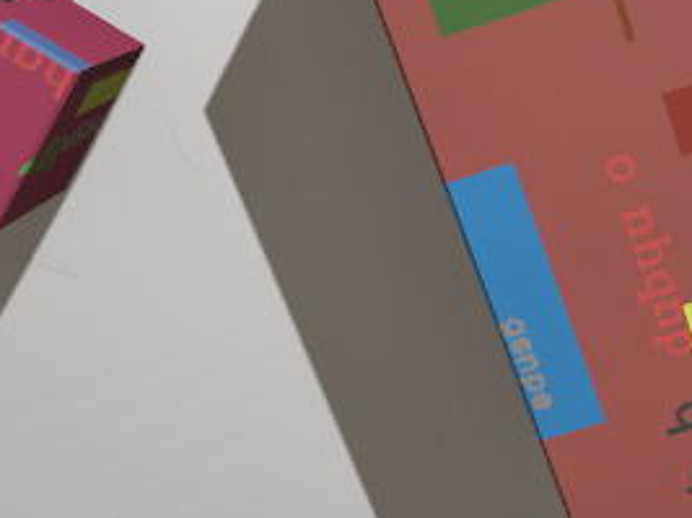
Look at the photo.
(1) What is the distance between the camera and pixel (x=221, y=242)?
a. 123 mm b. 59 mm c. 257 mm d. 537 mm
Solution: c
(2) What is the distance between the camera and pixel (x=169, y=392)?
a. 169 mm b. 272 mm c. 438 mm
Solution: b
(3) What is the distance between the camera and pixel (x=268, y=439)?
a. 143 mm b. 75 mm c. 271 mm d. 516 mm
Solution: c
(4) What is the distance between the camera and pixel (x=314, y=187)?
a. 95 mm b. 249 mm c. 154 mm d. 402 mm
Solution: b
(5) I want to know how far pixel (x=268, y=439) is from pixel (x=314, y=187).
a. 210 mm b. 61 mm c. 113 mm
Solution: b
